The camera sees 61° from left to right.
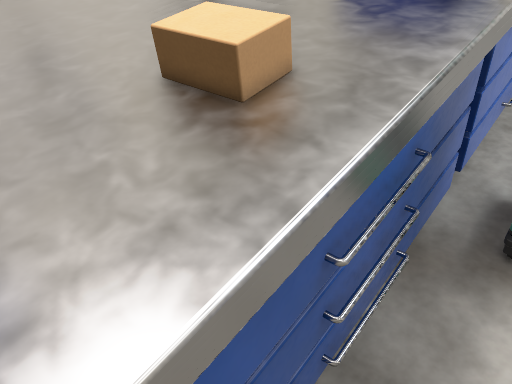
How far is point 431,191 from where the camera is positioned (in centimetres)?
145.5

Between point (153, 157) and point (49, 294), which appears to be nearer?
point (49, 294)

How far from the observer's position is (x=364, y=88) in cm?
64.5

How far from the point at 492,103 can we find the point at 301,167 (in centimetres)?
162.6

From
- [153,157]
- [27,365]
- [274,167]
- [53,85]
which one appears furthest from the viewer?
[53,85]

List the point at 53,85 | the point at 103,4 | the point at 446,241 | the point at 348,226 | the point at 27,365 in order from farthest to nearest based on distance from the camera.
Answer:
the point at 446,241
the point at 103,4
the point at 348,226
the point at 53,85
the point at 27,365

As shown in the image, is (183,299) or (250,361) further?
(250,361)

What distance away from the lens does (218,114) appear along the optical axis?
0.619 m

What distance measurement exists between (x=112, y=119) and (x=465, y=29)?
0.642 m

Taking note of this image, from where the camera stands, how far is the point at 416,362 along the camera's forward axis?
1275 mm

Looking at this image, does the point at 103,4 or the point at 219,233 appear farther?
the point at 103,4

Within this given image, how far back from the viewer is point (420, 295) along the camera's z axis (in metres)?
1.453

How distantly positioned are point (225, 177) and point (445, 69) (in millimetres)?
412

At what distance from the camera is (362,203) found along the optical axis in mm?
930

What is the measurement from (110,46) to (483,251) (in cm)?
142.1

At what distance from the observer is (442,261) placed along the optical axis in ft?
5.107

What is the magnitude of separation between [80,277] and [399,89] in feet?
1.627

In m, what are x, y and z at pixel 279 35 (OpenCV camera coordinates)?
(0.035, -0.235, 0.649)

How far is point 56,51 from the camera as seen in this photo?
872 mm

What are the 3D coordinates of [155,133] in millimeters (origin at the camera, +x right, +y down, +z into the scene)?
(-138, -80, 592)

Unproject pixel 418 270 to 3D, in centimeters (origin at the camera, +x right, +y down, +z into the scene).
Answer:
(57.7, 27.9, 153.4)

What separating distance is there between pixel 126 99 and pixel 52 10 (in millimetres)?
620

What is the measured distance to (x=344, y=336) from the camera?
1.214 meters
